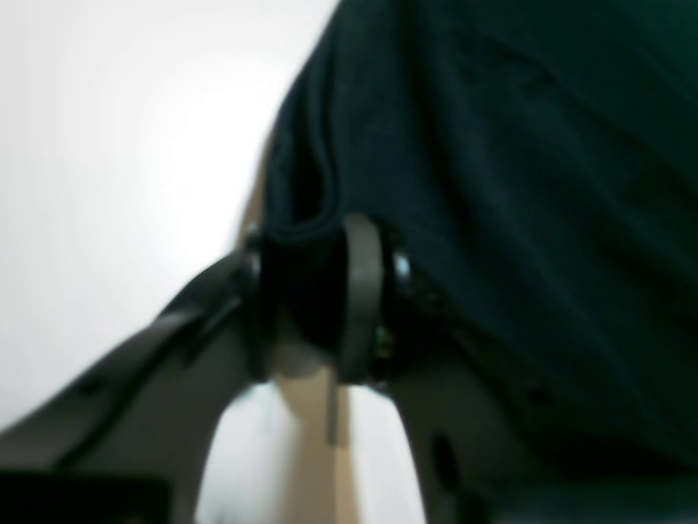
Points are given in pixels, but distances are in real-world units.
dist the point at (x=251, y=482) to the point at (x=199, y=78): 120 millimetres
dist the point at (x=201, y=183) to the point at (x=294, y=500): 94 millimetres
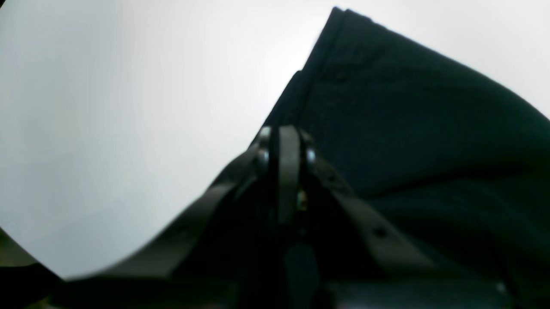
dist the point at (x=104, y=141) to the point at (x=335, y=104): 150 millimetres
dist the point at (x=179, y=239) to the point at (x=329, y=177): 56 millimetres
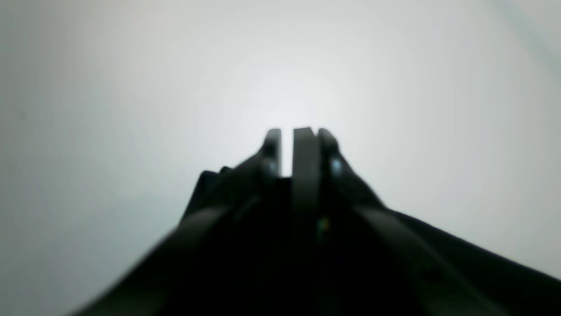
dist the point at (x=322, y=62) to the point at (x=502, y=169): 123 millimetres
dist the point at (x=61, y=122) to the point at (x=553, y=111): 288 millimetres
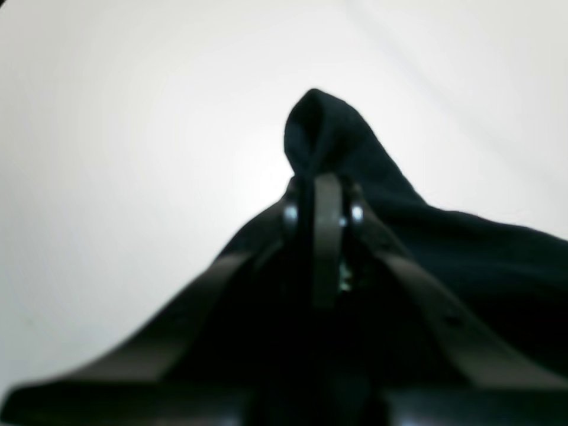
dist the point at (x=501, y=180) to the point at (x=71, y=239): 283 millimetres
dist the point at (x=219, y=288) to the point at (x=428, y=49): 267 millimetres
